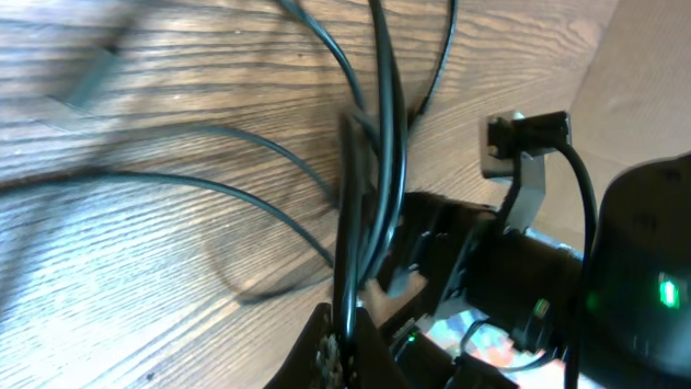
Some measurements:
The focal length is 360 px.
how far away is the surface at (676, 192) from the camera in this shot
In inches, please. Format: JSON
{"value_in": 5.2}
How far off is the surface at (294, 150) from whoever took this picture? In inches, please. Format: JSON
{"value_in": 8.2}
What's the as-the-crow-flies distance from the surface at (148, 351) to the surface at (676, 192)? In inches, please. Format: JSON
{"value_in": 10.0}
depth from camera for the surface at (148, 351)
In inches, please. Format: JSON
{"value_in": 7.6}
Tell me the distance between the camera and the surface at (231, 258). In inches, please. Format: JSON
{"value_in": 8.2}
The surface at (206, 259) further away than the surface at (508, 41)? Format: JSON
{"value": false}
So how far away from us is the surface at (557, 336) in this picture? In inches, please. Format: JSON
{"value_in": 7.3}
